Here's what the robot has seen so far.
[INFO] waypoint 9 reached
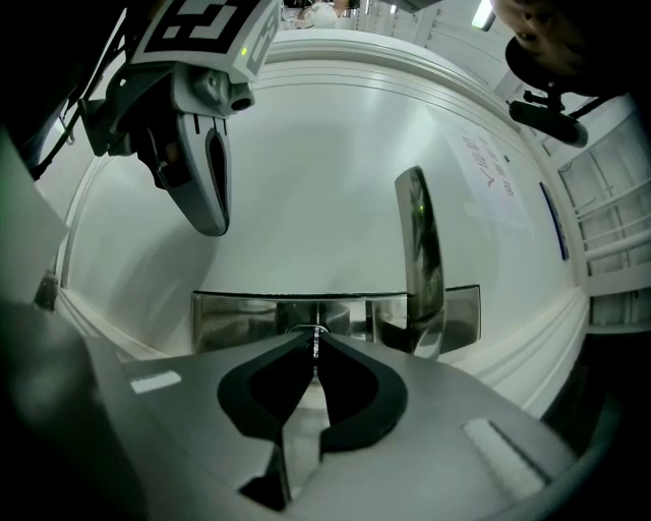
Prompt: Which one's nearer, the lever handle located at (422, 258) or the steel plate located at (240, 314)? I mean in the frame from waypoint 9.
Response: the lever handle

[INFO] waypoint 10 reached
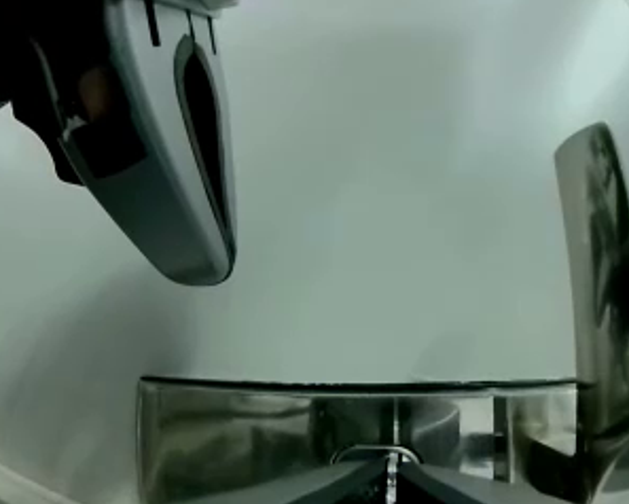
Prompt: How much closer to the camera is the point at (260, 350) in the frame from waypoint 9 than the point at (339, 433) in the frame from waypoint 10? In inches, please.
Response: 2.0 inches

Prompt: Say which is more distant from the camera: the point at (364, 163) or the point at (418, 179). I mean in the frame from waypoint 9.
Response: the point at (364, 163)

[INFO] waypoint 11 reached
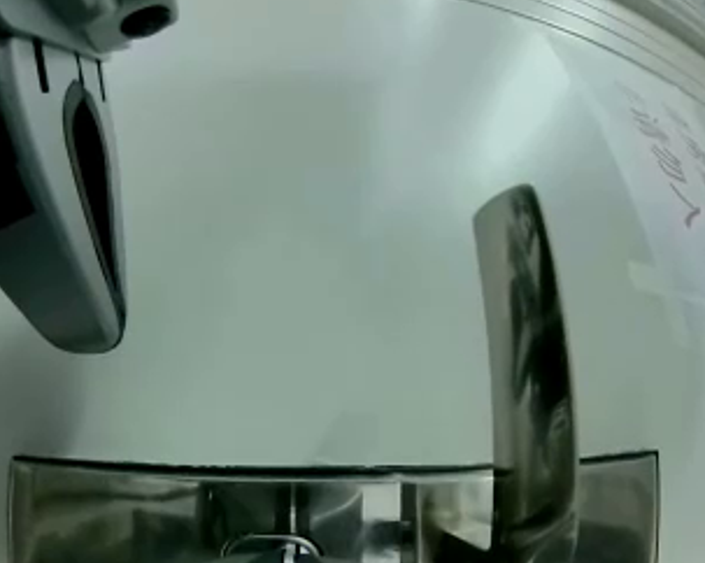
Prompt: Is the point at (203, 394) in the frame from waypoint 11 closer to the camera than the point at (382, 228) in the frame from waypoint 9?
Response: yes

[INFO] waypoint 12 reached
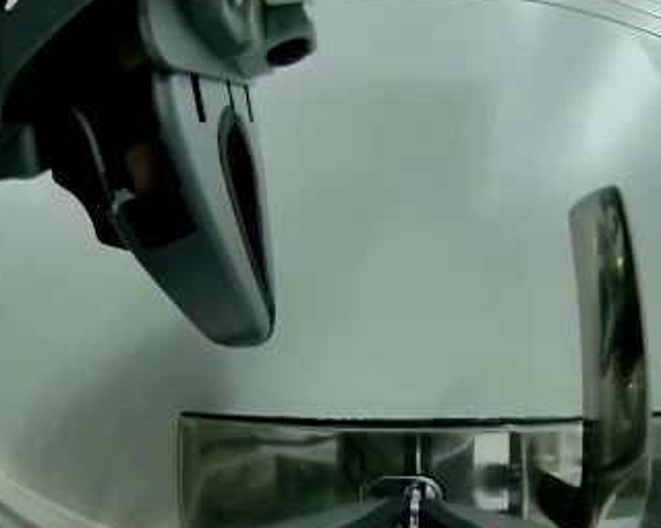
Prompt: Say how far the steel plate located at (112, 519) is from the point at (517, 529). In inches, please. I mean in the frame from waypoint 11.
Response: ~5.9 inches

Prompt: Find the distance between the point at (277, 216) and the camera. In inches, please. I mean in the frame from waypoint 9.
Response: ~6.3 inches

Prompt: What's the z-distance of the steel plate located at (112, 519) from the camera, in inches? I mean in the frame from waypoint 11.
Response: ~3.9 inches

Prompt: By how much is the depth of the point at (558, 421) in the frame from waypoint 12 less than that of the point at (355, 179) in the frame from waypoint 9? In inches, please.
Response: 2.3 inches

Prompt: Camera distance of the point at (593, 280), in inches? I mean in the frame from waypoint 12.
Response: ~3.4 inches

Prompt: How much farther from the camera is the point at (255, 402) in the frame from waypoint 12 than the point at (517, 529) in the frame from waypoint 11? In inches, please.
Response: 3.5 inches

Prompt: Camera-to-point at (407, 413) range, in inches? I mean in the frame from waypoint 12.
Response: ~5.4 inches

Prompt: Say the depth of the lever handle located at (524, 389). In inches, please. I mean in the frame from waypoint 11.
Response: ~3.6 inches

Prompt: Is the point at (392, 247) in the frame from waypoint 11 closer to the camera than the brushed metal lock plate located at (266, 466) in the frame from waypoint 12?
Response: no

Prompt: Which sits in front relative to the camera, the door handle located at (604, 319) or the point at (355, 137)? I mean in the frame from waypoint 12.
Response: the door handle located at (604, 319)

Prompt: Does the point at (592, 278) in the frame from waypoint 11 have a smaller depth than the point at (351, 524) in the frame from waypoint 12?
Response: no

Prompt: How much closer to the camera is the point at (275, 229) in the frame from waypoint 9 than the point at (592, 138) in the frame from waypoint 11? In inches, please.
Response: 4.1 inches

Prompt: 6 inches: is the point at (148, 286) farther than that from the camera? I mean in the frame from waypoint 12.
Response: yes

